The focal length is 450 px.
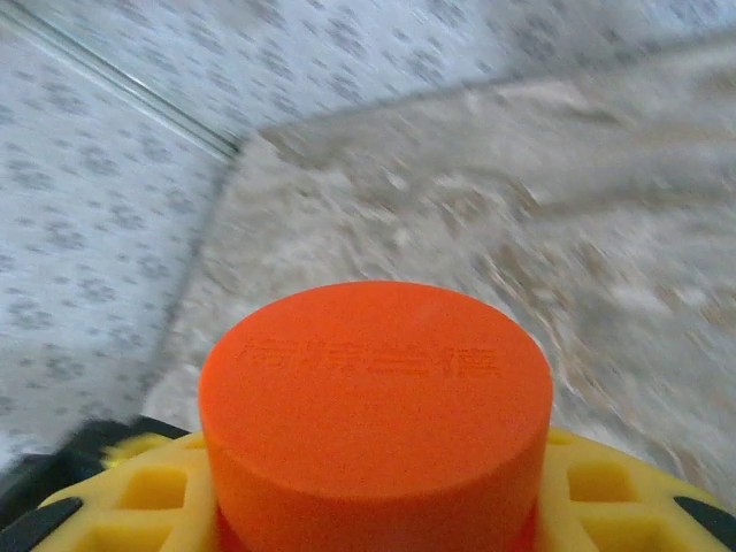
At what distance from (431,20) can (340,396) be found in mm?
429

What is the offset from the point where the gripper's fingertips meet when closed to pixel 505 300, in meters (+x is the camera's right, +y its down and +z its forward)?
(0.110, -0.016, 0.274)

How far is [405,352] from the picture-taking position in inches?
2.76

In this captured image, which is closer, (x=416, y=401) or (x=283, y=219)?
(x=416, y=401)

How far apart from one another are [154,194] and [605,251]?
644mm

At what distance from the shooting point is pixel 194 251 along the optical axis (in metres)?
0.764

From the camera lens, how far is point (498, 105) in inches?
17.19

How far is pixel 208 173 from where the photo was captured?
770mm

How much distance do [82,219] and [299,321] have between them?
2.250 ft

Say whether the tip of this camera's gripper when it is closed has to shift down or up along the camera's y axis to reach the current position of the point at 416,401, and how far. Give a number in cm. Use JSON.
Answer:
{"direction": "up", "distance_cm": 1.8}

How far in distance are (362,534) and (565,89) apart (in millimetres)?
434

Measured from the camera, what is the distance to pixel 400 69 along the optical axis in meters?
0.482

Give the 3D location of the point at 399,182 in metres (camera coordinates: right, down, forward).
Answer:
(0.032, -0.101, 0.484)

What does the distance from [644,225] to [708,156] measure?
6.2 centimetres

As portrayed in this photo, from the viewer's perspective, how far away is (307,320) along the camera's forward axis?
0.078m

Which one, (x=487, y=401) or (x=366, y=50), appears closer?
(x=487, y=401)

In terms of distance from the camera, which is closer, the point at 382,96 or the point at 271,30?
the point at 271,30

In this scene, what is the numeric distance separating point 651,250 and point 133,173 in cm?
67.8

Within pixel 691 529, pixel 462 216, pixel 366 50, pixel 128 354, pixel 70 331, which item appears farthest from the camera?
pixel 128 354

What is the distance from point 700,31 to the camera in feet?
1.122

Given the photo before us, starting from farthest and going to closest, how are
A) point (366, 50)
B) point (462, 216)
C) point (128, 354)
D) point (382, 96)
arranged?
point (128, 354)
point (382, 96)
point (366, 50)
point (462, 216)

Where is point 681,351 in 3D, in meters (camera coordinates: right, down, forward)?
(0.199, 0.048, 0.284)

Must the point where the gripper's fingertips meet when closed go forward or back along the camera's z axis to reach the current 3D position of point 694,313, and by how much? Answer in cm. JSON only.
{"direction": "forward", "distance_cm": 19.3}

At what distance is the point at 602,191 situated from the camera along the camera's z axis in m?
0.348

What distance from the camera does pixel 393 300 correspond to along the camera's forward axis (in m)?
0.082

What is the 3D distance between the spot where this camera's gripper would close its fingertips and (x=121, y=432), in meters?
0.136

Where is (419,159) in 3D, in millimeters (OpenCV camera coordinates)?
(53, -125, 477)
